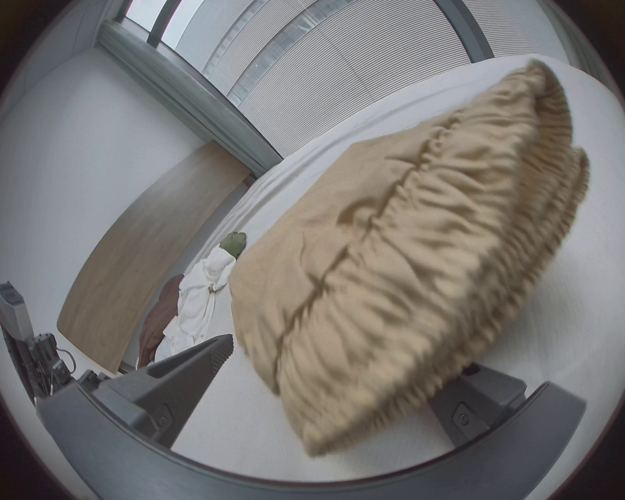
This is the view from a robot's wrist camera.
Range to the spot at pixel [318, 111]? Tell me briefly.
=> Seen from the camera, the spot at pixel [318, 111] lies at a depth of 84.0 cm.
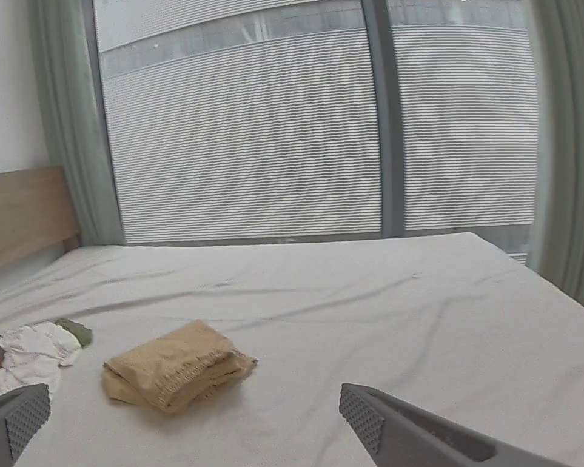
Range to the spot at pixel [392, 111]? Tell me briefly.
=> Seen from the camera, the spot at pixel [392, 111] lies at a depth of 129.9 cm.
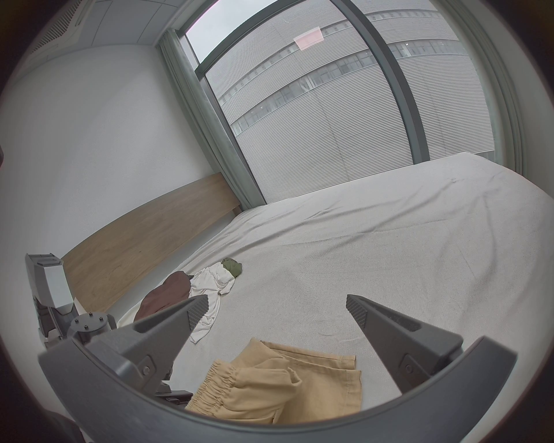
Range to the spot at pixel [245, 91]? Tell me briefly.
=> Seen from the camera, the spot at pixel [245, 91] lies at a depth of 104.6 cm.
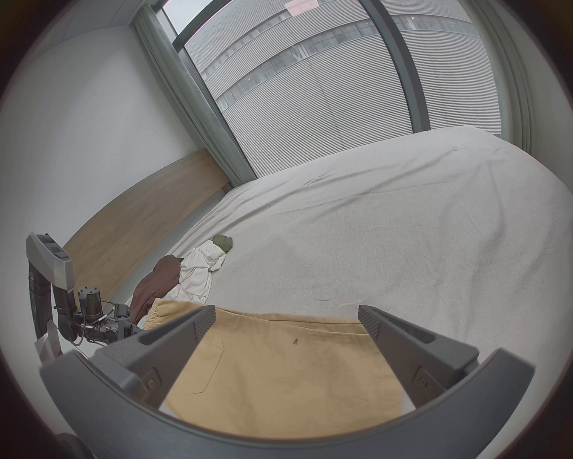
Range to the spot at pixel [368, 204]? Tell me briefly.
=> Seen from the camera, the spot at pixel [368, 204] lies at a depth of 36.5 cm.
